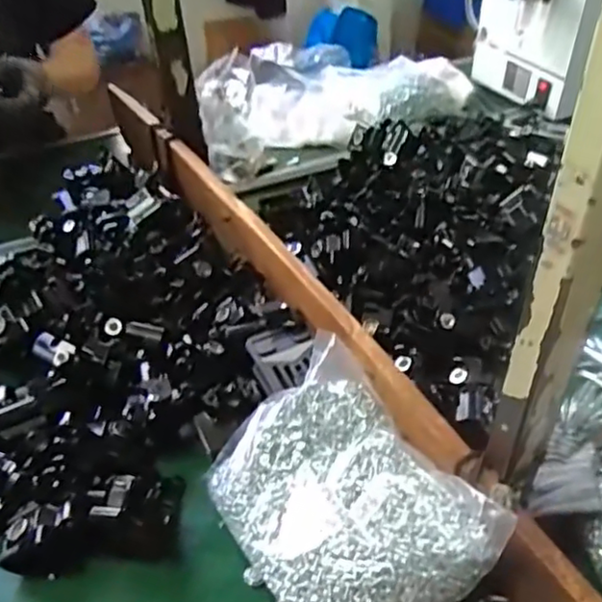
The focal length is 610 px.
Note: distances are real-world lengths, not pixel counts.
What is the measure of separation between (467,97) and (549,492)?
942 millimetres

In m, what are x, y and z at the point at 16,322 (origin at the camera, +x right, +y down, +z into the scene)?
(-0.273, 0.028, 0.640)

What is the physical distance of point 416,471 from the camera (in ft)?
1.575

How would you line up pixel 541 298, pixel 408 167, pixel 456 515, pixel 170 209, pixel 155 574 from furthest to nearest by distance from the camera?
pixel 408 167 > pixel 170 209 > pixel 155 574 > pixel 456 515 > pixel 541 298

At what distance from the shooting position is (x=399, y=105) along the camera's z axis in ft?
3.726

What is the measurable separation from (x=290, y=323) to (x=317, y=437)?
147 millimetres

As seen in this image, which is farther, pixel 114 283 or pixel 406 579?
pixel 114 283

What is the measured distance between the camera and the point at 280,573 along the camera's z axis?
1.441 feet

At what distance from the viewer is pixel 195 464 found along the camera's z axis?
1.891ft

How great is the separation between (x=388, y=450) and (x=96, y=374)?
0.291 meters

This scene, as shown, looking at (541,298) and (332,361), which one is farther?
(332,361)

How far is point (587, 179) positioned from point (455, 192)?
54.2cm

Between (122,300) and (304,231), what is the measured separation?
0.805ft

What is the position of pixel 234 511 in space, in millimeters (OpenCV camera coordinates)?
(-55, 176, 496)

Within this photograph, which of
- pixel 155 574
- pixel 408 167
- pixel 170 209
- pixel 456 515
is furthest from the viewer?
pixel 408 167

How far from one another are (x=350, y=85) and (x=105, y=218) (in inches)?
20.74

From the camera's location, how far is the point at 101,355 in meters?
0.621

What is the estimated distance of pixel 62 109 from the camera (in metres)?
2.470

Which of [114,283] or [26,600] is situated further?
[114,283]

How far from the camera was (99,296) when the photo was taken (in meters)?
0.687

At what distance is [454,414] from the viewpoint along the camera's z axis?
1.736 ft

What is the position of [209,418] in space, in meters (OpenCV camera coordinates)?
(-0.086, 0.116, 0.590)

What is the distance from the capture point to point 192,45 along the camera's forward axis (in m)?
2.750
